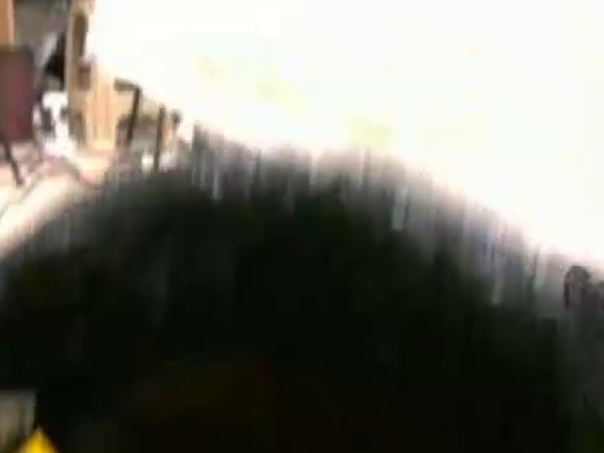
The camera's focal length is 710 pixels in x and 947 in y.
Input: What's the depth of the spot at pixel (x=6, y=133) in this frame?
Output: 2.24 meters
Input: Is the spot at pixel (x=25, y=130) out past 4 meters from the camera? Answer yes or no.
Output: no
Input: What's the camera depth reading for the spot at pixel (x=68, y=130)?
Output: 2.27 meters
Input: how about the spot at pixel (x=449, y=53), is it farther than 0.9 meters from the camera
Answer yes or no.
Output: no
Input: Please tell me the depth of the spot at pixel (x=195, y=29) as seen from the camera.
Output: 0.63 meters
